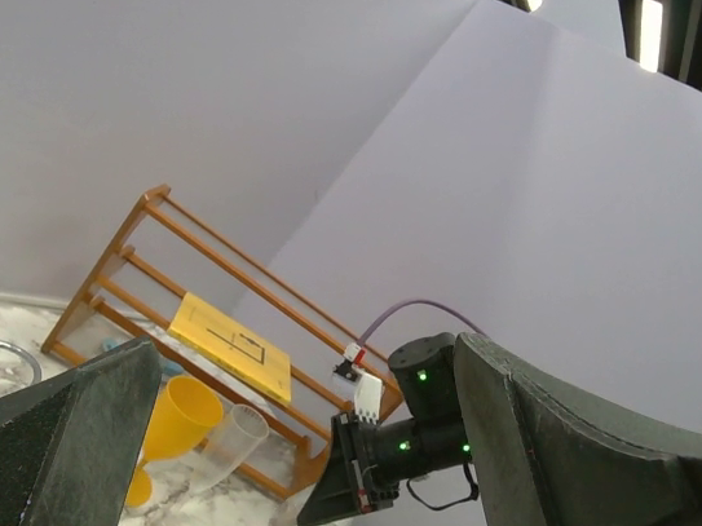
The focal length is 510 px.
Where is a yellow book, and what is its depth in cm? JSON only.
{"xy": [229, 345], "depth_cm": 79.4}
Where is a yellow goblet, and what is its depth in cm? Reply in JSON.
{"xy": [177, 411], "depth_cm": 60.3}
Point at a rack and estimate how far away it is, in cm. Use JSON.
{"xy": [158, 207], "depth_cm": 75.1}
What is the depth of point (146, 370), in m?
0.137
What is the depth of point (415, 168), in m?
1.037
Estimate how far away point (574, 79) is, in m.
0.878
